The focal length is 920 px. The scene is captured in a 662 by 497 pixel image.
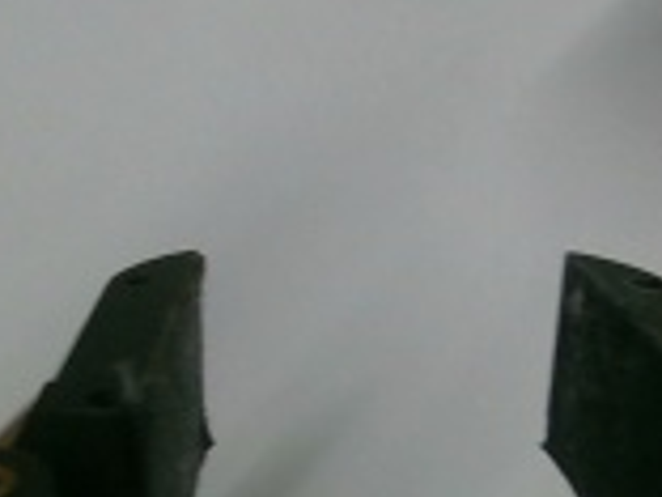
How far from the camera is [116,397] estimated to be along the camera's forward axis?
0.075 metres

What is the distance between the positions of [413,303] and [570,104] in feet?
0.259

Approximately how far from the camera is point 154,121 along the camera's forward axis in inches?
9.57

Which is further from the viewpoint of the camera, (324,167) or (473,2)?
(473,2)

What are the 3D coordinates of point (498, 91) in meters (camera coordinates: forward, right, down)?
(0.259, 0.046, -0.044)

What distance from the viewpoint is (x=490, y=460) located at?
0.684ft

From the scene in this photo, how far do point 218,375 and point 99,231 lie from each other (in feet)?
0.158

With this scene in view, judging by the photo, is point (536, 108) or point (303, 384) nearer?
point (303, 384)

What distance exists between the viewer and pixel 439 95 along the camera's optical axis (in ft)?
0.843

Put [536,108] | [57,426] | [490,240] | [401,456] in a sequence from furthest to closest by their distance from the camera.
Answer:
[536,108] → [490,240] → [401,456] → [57,426]

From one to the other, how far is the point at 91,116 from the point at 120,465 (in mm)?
182

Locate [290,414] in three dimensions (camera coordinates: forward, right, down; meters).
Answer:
(0.208, -0.009, 0.038)

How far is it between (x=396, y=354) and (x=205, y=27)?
0.109 metres

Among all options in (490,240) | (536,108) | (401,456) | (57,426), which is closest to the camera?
(57,426)

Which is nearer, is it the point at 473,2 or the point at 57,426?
the point at 57,426

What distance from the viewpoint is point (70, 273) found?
220 mm

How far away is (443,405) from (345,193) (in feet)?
0.199

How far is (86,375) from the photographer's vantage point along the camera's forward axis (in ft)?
0.255

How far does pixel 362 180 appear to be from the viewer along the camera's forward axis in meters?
0.241

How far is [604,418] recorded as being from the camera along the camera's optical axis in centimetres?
9.5

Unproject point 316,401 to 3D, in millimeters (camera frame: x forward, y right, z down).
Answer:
(211, -4, 35)

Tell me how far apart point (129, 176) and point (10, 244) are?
0.112 ft

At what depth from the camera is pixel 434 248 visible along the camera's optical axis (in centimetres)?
23.3
